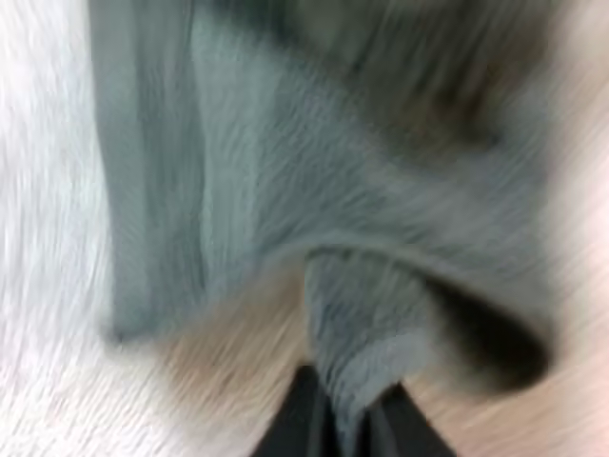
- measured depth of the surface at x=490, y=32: 15 cm.
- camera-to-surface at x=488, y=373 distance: 15 cm.
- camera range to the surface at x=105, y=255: 18 cm.
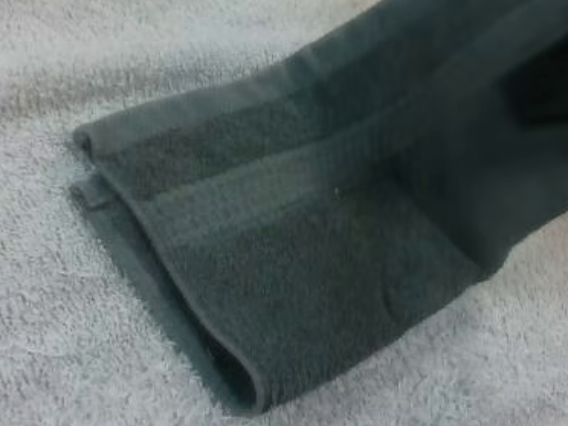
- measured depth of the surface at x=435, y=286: 43 cm.
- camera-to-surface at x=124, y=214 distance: 38 cm.
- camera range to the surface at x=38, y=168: 38 cm.
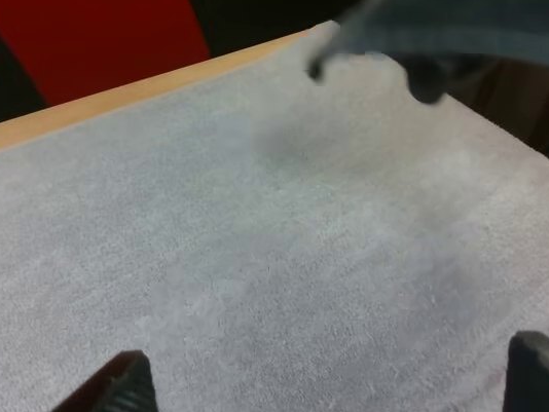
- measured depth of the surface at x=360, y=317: 50 cm.
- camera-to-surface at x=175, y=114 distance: 65 cm.
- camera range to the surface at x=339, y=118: 68 cm.
